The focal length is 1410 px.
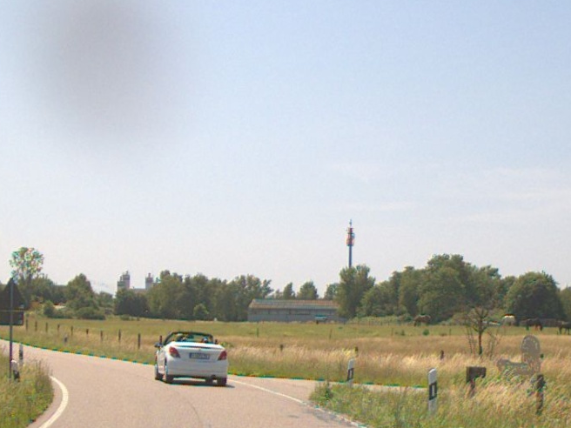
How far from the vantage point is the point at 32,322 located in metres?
34.4

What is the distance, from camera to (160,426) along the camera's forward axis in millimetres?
25203

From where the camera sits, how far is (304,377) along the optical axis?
5130 cm

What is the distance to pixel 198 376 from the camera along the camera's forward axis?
3695 centimetres

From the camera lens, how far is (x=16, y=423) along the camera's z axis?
22977mm

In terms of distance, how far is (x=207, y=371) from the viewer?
37.0 metres
